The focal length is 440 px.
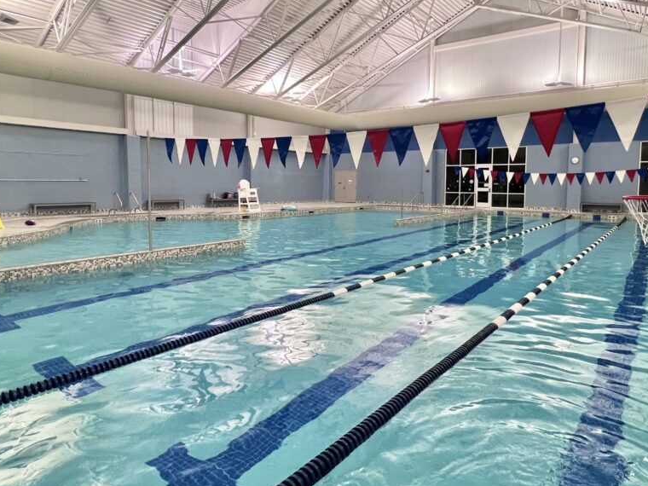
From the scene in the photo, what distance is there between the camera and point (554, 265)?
6.62m

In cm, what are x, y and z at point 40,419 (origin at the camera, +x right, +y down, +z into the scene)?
(-154, 95, 251)

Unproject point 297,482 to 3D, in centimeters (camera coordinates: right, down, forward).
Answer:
(-11, 98, 188)

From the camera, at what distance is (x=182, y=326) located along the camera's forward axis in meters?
4.04

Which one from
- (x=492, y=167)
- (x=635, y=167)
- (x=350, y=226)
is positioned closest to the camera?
(x=350, y=226)

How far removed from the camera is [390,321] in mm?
4116

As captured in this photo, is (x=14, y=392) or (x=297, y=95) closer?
(x=14, y=392)

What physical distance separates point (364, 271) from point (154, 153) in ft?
40.0

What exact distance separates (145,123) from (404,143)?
10647 millimetres

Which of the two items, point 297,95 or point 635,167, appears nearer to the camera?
point 635,167

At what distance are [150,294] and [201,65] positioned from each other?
38.4 feet

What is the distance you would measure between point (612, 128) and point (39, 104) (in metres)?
14.4

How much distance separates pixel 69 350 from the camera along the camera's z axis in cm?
351

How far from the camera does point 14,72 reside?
29.1 feet

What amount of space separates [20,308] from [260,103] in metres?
9.51

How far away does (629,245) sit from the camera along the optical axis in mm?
8381

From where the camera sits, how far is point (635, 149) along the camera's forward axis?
1481 centimetres

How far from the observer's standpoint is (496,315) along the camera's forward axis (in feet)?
13.9

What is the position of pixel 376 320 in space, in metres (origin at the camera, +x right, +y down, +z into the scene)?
(0.50, 0.72, 4.18)

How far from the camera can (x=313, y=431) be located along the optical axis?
240 centimetres

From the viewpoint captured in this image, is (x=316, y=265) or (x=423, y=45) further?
(x=423, y=45)

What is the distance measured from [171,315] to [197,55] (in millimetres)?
12496

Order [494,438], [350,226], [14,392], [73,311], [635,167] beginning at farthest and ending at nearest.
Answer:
[635,167] → [350,226] → [73,311] → [14,392] → [494,438]
